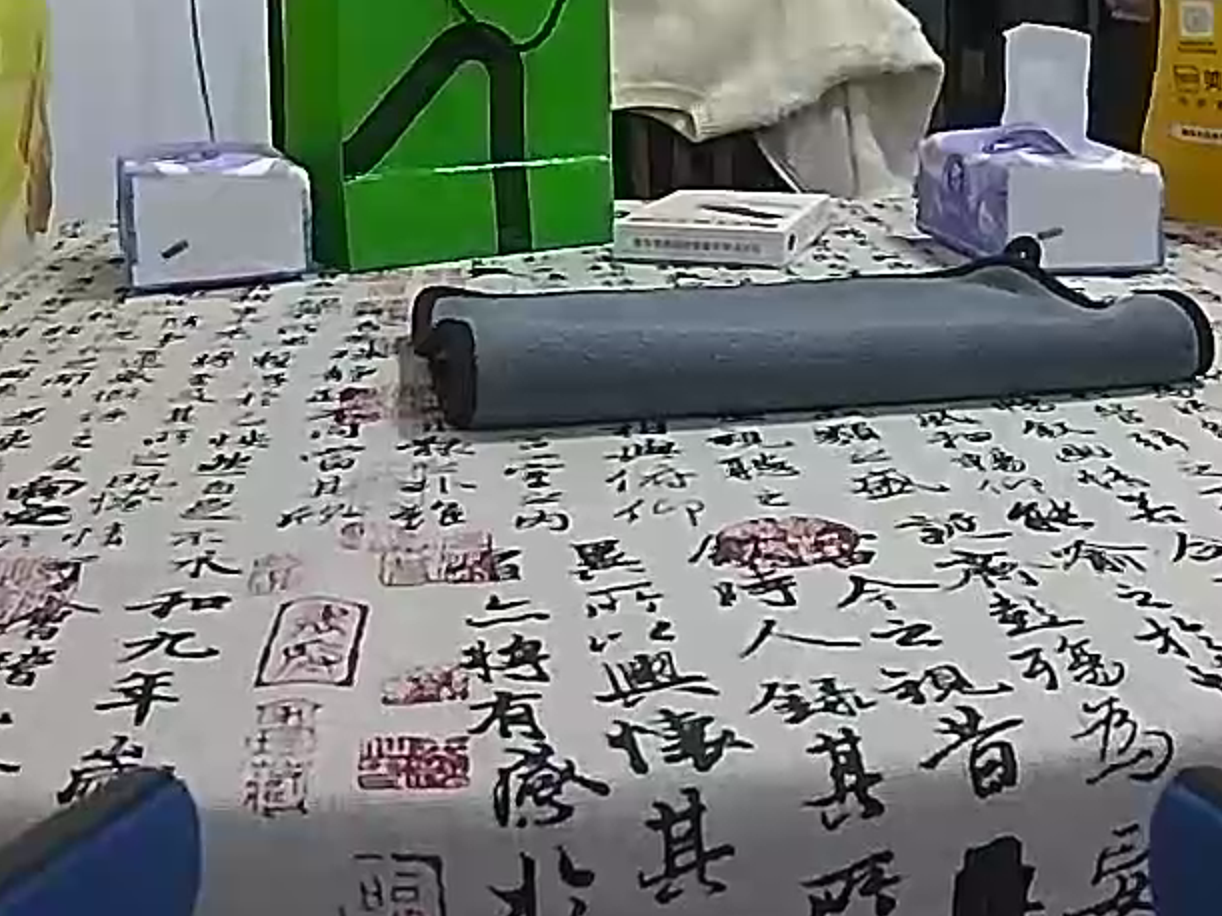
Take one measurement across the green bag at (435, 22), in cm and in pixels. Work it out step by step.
Actual size ≈ 18.5 cm
Edges: (280, 25), (606, 19)
Size in the image = √((606 - 280)² + (25 - 19)²) = 326 px
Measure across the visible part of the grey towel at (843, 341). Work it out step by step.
Actual size ≈ 29.4 cm
Edges: (425, 361), (1207, 324)
Size in the image = √((1207 - 425)² + (361 - 324)²) = 783 px
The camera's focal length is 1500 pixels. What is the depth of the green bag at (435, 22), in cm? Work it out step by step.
Distance = focal length · actual size / size in the image = 1500 · 18.5 / 326 = 85.1 cm
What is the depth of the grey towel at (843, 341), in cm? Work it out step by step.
Distance = focal length · actual size / size in the image = 1500 · 29.4 / 783 = 56.3 cm
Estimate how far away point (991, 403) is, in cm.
53.3
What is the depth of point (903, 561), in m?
0.388
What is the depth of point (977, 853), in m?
0.287
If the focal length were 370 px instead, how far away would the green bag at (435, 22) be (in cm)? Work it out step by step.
Distance = focal length · actual size / size in the image = 370 · 18.5 / 326 = 21.0 cm
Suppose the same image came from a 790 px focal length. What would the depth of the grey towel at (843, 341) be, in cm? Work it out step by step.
Distance = focal length · actual size / size in the image = 790 · 29.4 / 783 = 29.7 cm
